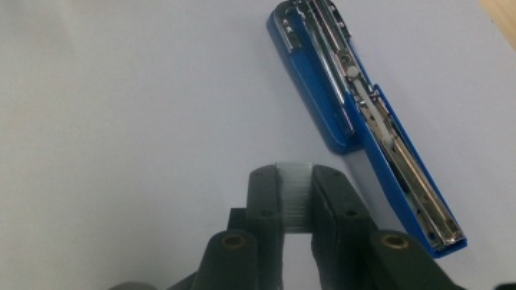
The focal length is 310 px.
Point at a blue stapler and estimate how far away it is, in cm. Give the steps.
Pixel: (350, 101)
Opposite edges: (330, 148), (394, 112)
Size in pixels = √((394 − 330)² + (148 − 112)²) = 73 px
Real size ≈ 4.7 cm
Distance = focal length × real size / size in pixels = 310 × 4.7 / 73 = 20.0 cm
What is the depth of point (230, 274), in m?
0.060
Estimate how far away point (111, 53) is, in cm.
22.9
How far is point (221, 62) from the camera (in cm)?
23.7
